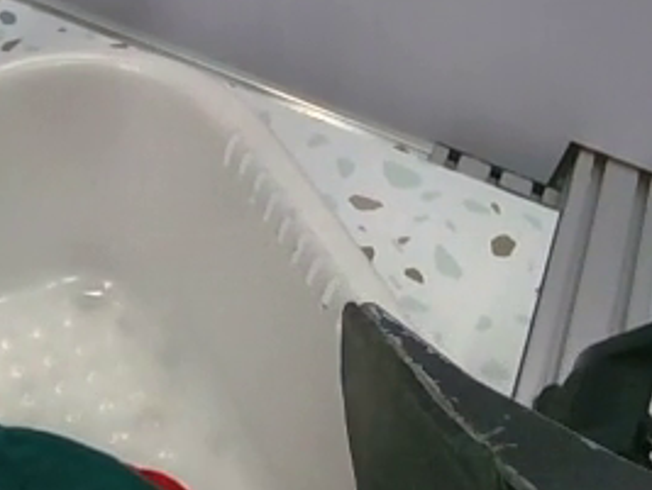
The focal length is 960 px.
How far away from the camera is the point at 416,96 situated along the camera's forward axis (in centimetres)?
67.6

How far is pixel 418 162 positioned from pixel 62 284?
254mm

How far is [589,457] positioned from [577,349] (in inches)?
19.12

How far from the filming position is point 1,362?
481mm

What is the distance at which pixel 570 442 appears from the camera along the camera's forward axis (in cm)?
9.7

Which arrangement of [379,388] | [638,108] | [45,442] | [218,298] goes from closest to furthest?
[379,388] < [45,442] < [218,298] < [638,108]

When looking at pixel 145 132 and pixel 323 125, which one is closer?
pixel 145 132

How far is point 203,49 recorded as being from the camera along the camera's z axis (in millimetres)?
708

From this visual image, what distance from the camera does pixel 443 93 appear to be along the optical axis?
0.667 metres

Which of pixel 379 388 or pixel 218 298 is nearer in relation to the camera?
pixel 379 388

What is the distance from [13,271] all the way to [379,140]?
287 millimetres

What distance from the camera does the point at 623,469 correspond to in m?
0.090

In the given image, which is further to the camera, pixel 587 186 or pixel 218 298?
pixel 587 186

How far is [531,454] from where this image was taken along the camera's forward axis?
9.2 cm

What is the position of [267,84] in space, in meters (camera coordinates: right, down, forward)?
(-0.044, -0.118, 0.693)

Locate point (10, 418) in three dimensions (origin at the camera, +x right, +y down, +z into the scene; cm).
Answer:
(-15.6, 8.6, 46.4)

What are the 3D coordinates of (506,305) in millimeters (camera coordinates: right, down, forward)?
(103, 34, 580)

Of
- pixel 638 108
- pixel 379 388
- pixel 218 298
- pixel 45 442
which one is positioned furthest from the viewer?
pixel 638 108

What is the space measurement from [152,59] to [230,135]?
5.5 cm

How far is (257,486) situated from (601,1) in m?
0.348

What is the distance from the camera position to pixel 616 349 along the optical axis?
0.394 m

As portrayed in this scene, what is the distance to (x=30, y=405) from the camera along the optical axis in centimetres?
47.0

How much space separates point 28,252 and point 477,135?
1.101 ft
